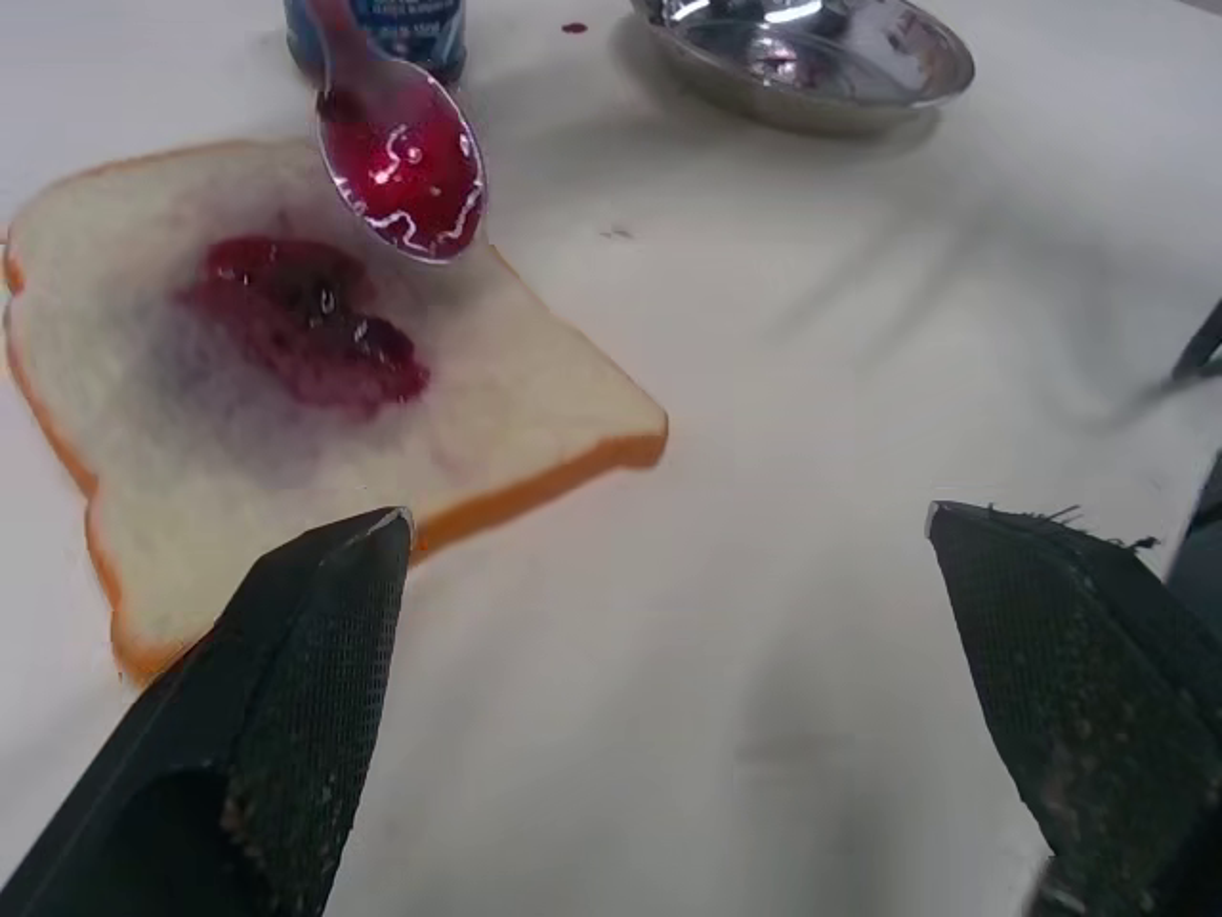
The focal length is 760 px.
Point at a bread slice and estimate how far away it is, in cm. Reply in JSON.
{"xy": [287, 384], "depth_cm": 15.2}
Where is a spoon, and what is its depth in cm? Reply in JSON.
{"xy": [400, 155], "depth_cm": 14.6}
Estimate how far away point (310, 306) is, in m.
0.166
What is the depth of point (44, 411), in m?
0.140
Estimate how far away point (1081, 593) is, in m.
0.071
